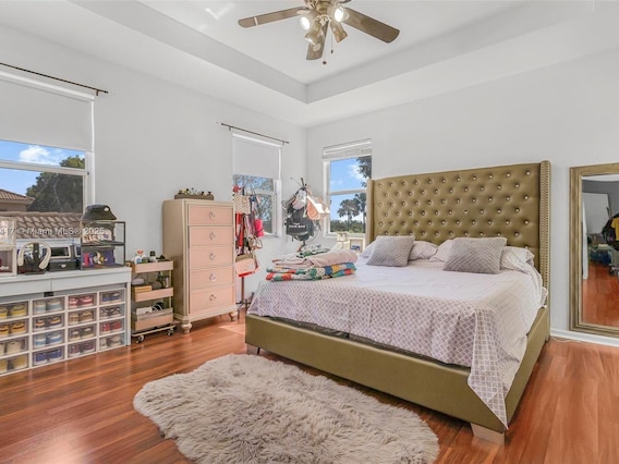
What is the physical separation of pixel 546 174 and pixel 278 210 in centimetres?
329

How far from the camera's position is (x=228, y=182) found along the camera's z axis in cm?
418

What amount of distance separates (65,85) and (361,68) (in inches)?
112

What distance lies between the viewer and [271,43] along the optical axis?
317 cm

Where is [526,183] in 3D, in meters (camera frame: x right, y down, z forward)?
(2.13, -0.48, 3.19)

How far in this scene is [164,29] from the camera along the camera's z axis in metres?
2.79

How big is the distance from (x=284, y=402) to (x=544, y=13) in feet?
11.1

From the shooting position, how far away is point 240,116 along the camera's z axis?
428cm

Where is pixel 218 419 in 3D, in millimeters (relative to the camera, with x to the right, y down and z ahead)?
(-494, 1022, 1796)

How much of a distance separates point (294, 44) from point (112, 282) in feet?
9.07

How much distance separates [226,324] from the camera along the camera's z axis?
369 cm

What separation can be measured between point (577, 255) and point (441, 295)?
2.05m

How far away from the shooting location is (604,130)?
290 cm

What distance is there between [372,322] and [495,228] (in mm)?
2121

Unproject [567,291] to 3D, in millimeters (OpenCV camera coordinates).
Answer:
(2466, 567, 3111)

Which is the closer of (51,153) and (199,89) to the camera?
(51,153)

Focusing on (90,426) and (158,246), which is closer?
(90,426)

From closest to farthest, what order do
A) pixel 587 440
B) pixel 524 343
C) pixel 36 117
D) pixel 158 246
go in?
pixel 587 440
pixel 524 343
pixel 36 117
pixel 158 246

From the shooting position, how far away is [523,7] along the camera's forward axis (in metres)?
2.58

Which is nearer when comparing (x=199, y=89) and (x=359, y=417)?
(x=359, y=417)

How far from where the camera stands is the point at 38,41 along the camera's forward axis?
2.76 metres

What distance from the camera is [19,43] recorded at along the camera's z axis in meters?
2.67

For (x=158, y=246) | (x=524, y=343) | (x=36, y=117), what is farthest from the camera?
(x=158, y=246)
